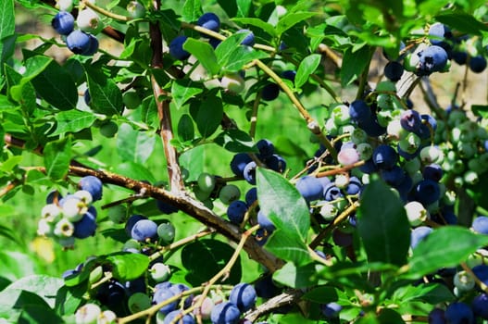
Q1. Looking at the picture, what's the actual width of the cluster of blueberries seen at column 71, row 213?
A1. It's about 3.6 centimetres across.

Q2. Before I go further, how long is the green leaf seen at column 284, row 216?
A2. close to 4.9 centimetres

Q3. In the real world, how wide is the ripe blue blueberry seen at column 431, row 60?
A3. About 1.5 centimetres, judging by the image.

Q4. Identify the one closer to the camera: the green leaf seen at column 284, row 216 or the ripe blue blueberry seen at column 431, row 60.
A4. The green leaf is in front.

